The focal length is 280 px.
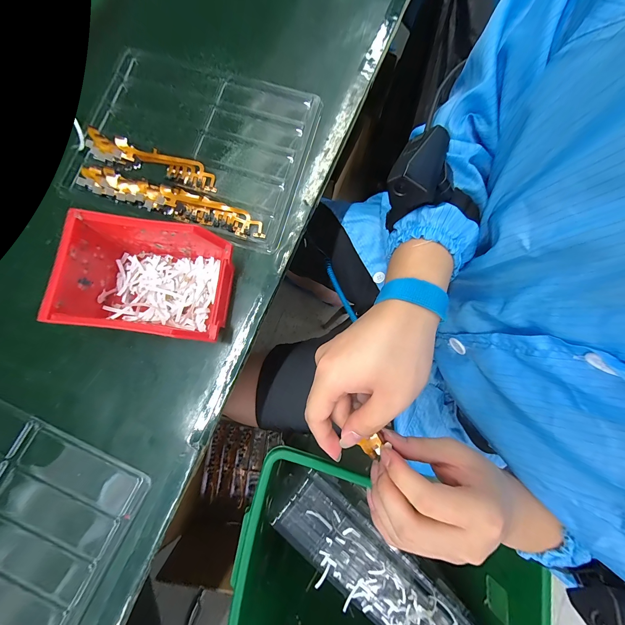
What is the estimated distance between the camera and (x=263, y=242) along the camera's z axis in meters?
0.329

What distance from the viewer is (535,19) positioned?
17.8 centimetres

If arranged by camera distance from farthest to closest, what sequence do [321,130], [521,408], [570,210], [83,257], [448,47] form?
[448,47]
[321,130]
[83,257]
[521,408]
[570,210]

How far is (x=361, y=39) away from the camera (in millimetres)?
393

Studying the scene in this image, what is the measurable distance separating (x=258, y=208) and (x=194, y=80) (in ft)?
0.710

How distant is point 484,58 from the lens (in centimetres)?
20.7

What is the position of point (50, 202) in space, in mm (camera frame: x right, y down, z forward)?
(-321, -135, 339)

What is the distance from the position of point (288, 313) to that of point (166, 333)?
792 millimetres

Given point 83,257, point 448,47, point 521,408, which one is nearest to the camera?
point 521,408

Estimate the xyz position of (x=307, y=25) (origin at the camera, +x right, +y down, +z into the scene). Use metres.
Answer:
(-0.008, -0.421, 0.406)

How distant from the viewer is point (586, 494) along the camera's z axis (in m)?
0.189

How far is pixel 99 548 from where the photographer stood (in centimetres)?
27.1

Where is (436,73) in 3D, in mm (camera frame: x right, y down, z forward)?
(330, -639, 739)

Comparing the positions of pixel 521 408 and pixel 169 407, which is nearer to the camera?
pixel 521 408

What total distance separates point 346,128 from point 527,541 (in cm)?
47.7

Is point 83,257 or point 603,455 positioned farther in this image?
point 83,257

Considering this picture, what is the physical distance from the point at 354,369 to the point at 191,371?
0.205m

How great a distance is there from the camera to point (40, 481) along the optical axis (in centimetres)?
27.9

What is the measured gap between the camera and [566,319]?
0.573ft

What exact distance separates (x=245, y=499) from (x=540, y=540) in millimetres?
786

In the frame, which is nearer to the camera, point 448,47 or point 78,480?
point 78,480

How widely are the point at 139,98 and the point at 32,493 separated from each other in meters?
0.476

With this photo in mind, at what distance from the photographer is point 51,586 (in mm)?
265
